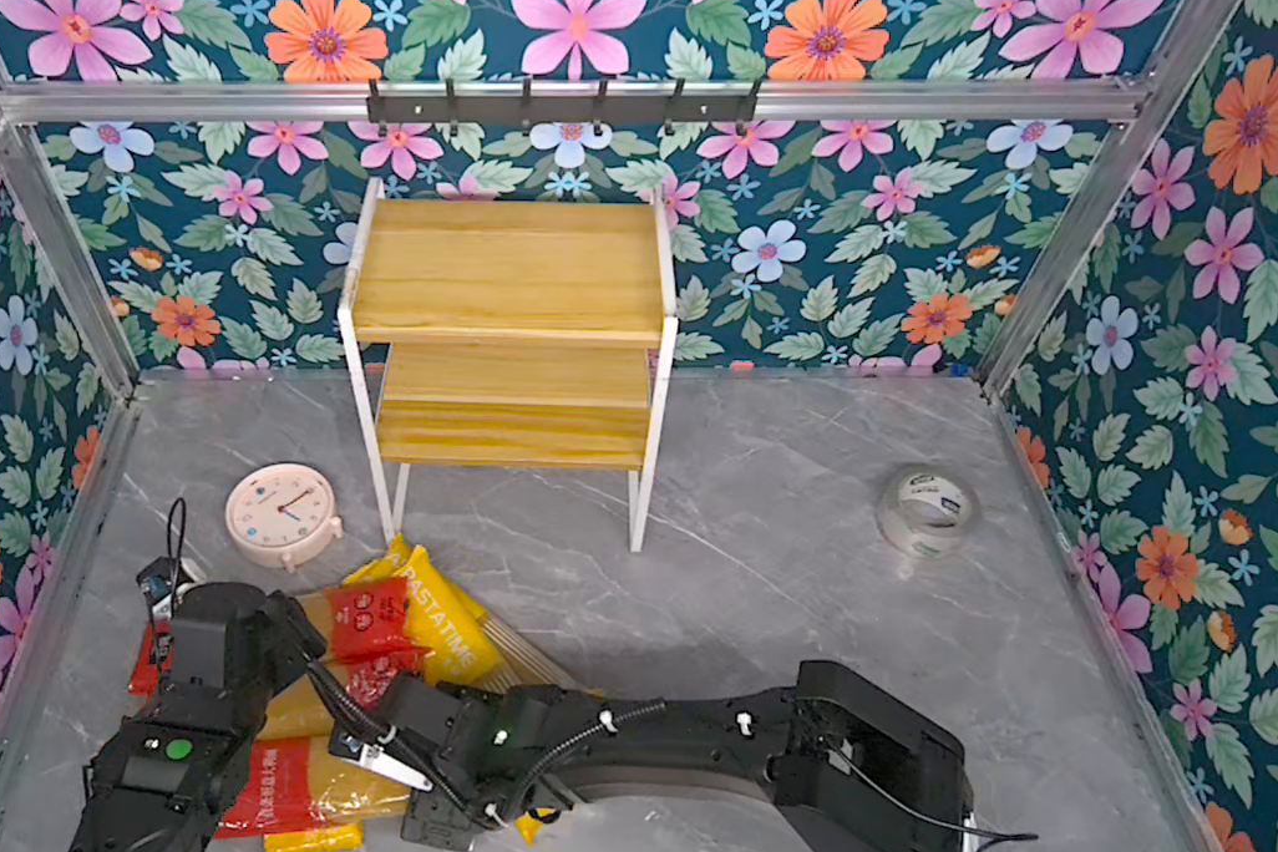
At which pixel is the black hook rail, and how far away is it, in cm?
(450, 106), 94.1 cm
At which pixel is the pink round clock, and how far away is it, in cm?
(284, 515), 105.7 cm
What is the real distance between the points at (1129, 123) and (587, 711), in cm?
85.9
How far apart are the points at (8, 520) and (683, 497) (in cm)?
77.8
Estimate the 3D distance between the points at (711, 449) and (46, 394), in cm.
81.9
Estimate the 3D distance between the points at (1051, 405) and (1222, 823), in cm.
49.7
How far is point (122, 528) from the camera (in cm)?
109.7
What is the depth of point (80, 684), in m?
0.96
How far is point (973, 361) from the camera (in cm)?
125.3
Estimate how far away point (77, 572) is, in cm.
107.3
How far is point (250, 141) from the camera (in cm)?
100.2
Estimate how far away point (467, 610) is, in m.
0.96
